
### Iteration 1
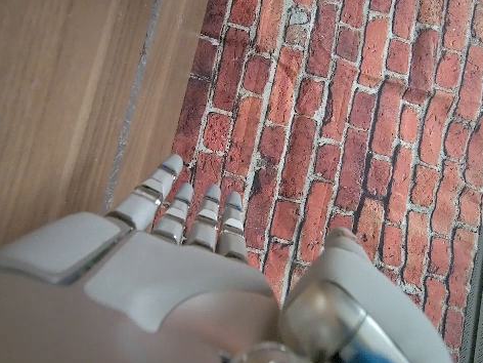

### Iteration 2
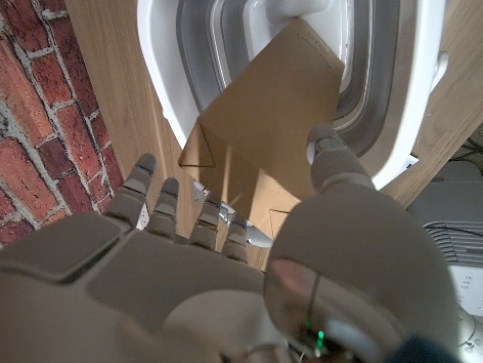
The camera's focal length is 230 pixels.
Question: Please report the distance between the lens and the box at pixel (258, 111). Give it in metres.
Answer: I'd estimate 0.168 m.

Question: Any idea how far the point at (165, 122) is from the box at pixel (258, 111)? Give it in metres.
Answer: Best guess: 0.411 m.

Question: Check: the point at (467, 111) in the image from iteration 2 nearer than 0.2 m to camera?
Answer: No.

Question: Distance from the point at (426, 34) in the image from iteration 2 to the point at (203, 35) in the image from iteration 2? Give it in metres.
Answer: 0.214 m or so.

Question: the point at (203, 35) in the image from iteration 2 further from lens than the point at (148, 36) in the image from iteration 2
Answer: Yes.

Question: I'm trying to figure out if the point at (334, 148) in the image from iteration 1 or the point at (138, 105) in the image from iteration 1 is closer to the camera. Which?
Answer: It looks like the point at (138, 105) in the image from iteration 1 is nearer.

